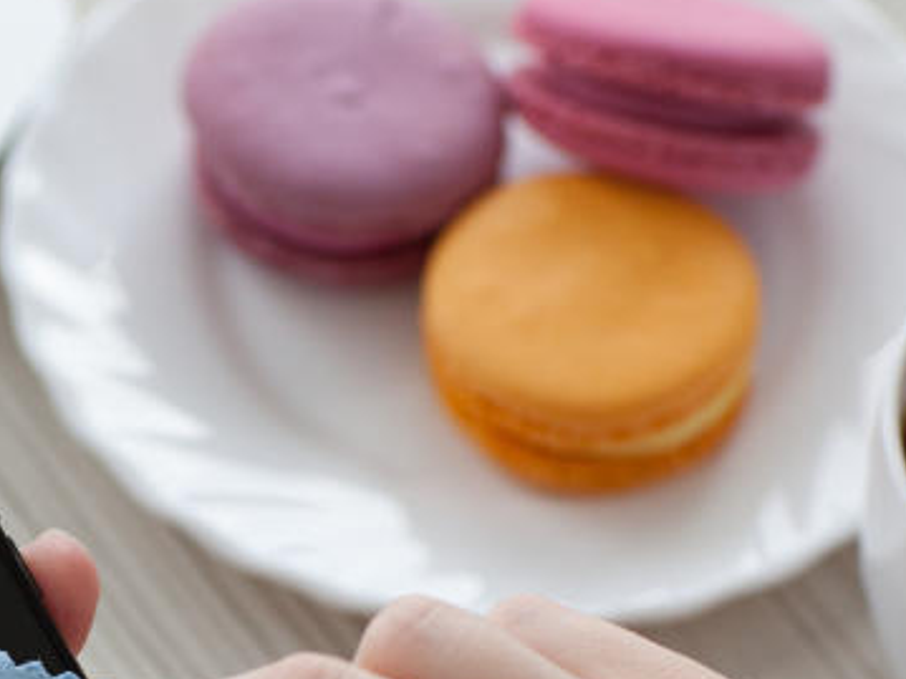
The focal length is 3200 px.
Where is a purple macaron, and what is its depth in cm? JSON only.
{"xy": [339, 127], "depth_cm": 49.6}
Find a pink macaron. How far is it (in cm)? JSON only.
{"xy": [672, 82], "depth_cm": 48.3}
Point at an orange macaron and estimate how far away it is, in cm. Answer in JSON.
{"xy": [591, 329], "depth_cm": 48.4}
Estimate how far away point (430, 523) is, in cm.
48.8
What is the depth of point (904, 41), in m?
0.518
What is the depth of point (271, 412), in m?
0.500
